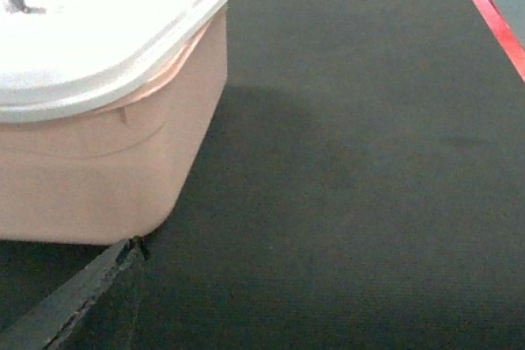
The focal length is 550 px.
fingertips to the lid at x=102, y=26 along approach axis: 0.259m
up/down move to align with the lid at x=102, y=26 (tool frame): 0.048m down
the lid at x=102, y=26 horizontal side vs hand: left
